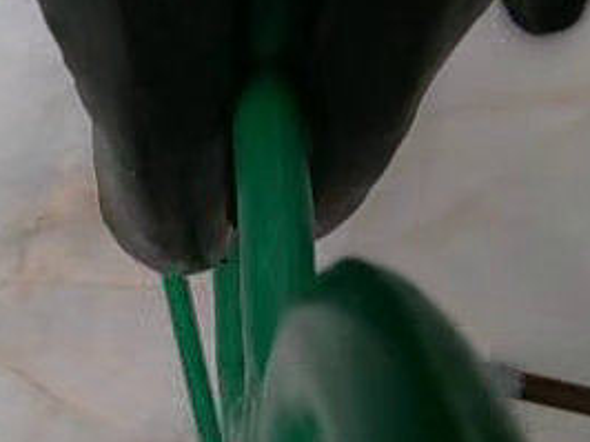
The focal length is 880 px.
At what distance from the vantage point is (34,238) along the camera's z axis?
639 millimetres

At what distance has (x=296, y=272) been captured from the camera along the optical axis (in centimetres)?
6.6

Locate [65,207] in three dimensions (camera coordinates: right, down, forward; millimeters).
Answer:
(-170, -10, 642)

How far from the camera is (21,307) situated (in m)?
0.638

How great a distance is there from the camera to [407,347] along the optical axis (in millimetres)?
59

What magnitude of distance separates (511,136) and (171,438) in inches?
13.50

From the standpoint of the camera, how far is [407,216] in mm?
677

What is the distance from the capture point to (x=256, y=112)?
0.068m

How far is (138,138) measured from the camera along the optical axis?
0.072m

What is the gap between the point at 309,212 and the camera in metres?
0.069

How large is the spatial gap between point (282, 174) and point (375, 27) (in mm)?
13

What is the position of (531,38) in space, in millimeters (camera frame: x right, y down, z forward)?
(176, -137, 691)

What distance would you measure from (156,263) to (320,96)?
0.102 ft

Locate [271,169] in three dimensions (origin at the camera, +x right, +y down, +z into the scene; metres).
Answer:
(-0.002, -0.004, 0.067)

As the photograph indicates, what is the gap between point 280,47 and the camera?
67mm
